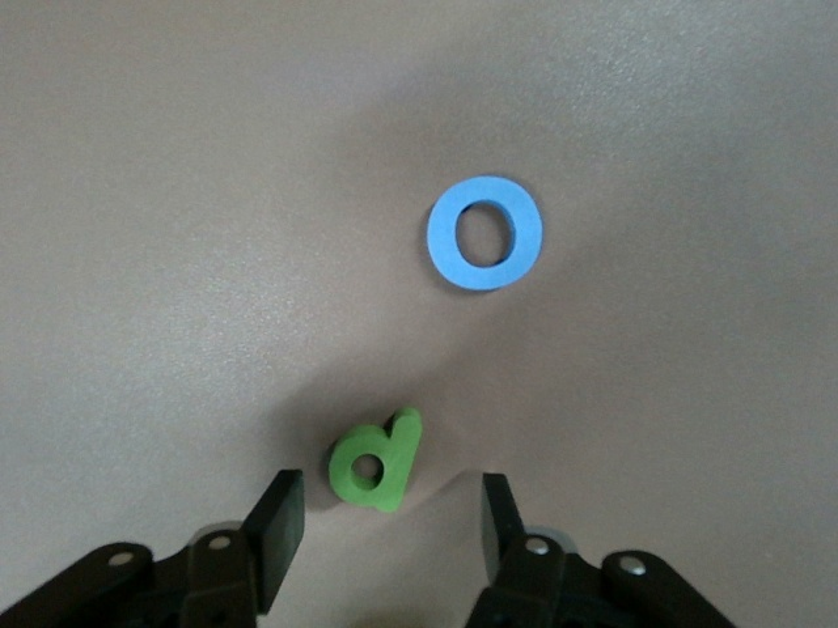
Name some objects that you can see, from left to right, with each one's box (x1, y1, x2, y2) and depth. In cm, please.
- green letter d: [329, 408, 422, 512], 15.2 cm
- blue letter o: [427, 175, 543, 290], 14.0 cm

